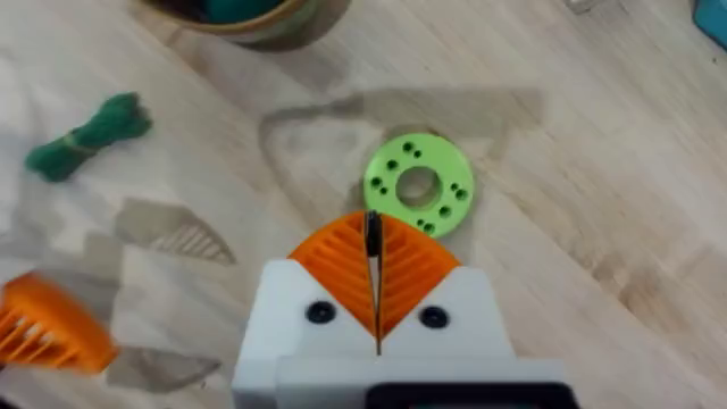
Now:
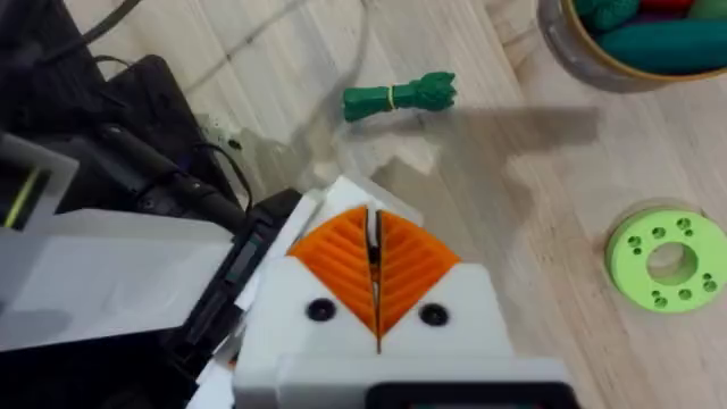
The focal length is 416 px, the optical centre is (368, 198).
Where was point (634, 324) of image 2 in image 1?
hidden
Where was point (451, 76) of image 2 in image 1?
[133, 96]
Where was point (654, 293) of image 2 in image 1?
[420, 223]
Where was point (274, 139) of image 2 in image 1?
out of view
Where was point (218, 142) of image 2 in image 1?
out of view
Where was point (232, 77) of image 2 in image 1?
out of view
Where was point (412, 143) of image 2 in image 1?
[135, 176]
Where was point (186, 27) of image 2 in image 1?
out of view
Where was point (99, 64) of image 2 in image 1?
out of view
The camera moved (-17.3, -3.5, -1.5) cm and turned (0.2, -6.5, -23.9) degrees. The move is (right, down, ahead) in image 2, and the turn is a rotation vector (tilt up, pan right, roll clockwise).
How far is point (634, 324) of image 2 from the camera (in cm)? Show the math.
Same point in image 1: hidden, so can't triangulate
Estimated depth ≈ 37.2 cm
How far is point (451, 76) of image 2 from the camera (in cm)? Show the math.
Same point in image 1: (133, 96)
Lens distortion: small
Corrected for the turn = (133, 96) rotated by (-0.2, 6.5, 23.9) degrees = (247, 30)
Parallax in x = 247 - 451 = -204 px
Pixels from centre = 247 - 368 = -121 px
Depth = (focal length · move right - pixels from centre · move ahead) / parallax = (416 · (-17.3) - (-121) · (-1.5)) / (-204) = (-7196.8 - 181.5) / (-204) = -7378.3 / (-204) = 36.2 cm
